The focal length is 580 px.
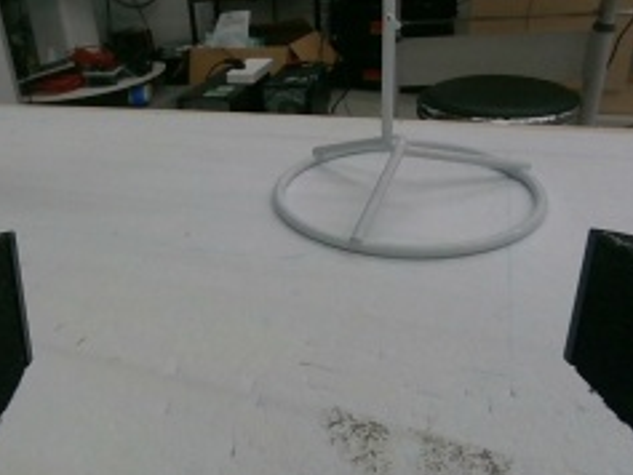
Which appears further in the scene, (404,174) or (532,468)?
(404,174)

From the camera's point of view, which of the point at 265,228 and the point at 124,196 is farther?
the point at 124,196

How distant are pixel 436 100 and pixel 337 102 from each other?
1207 millimetres

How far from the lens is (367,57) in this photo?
9.171 ft

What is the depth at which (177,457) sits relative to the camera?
165 millimetres

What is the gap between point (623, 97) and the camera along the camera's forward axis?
2347mm

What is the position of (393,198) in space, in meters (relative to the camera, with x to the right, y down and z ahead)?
(0.039, -0.020, 0.313)

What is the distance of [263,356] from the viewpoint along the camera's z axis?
0.204 metres

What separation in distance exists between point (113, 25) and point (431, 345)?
10.882 feet

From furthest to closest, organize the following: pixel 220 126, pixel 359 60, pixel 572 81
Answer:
1. pixel 359 60
2. pixel 572 81
3. pixel 220 126

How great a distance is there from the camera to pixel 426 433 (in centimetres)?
17.5

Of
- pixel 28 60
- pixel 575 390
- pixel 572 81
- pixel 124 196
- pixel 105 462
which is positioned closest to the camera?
pixel 105 462

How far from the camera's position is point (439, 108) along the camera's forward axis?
4.057 ft

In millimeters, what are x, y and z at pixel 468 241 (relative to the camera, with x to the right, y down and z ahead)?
(65, 2, 266)

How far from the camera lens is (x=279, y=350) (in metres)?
0.207

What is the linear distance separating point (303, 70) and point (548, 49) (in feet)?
2.439

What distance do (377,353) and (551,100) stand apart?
1149mm

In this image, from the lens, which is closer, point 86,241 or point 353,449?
point 353,449

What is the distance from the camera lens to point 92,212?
30.9 centimetres

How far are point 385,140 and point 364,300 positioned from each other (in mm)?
156

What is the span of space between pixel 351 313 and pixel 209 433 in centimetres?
7.6

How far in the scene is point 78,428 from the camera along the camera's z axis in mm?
173

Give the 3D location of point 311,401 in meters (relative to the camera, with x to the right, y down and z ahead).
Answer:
(-0.002, 0.052, 0.185)
